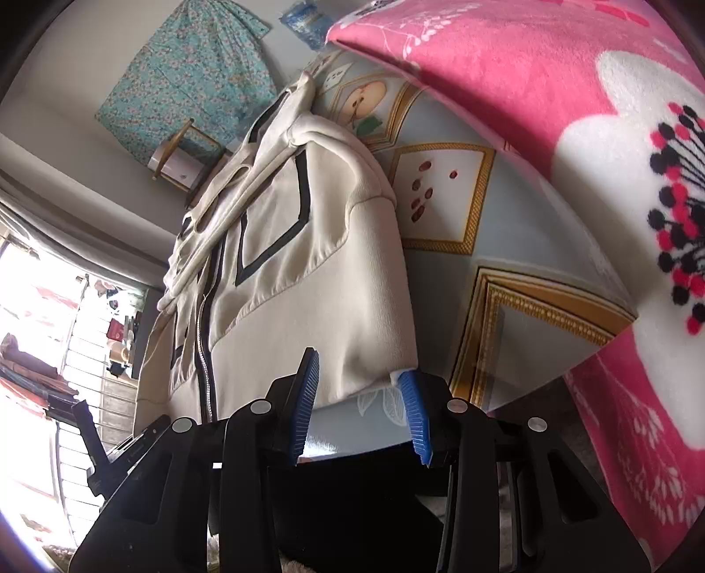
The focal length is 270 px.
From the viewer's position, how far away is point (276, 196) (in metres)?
0.27

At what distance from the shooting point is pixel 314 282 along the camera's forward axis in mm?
177

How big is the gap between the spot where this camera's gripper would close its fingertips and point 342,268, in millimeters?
60

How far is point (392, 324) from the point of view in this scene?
0.11 metres

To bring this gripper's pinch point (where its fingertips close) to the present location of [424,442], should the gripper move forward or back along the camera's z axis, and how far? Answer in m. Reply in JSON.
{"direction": "back", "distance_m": 0.062}

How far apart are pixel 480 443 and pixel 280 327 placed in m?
0.15

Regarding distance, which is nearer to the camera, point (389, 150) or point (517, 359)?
point (517, 359)

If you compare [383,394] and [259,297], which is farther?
[259,297]

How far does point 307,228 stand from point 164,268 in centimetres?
190.8

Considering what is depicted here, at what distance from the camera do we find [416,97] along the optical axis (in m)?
0.18

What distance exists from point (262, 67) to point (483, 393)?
2.09 meters

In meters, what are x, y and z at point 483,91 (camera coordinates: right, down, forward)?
(0.106, -0.168, 0.168)

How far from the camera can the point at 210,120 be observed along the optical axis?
146.7 centimetres

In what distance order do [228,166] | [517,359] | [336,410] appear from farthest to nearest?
1. [228,166]
2. [336,410]
3. [517,359]

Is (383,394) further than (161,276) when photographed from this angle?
No

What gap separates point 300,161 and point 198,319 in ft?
0.68

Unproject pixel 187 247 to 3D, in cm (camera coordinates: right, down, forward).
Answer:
(-32.6, -7.7, 43.0)

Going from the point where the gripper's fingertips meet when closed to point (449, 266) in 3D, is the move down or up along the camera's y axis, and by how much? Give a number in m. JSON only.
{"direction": "up", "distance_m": 0.047}

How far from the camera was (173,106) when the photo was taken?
1.24 m

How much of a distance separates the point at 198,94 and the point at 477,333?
216.2 centimetres

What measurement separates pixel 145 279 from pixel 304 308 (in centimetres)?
174.6

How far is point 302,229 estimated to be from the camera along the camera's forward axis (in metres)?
0.21

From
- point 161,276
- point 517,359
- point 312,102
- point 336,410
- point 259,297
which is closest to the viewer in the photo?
point 517,359

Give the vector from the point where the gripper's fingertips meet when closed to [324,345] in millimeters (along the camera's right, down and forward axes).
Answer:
(-22, -4, 22)

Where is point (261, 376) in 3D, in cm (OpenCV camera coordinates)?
(-7.2, 6.4, 18.0)

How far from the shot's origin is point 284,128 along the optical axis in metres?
0.29

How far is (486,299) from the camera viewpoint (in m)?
0.10
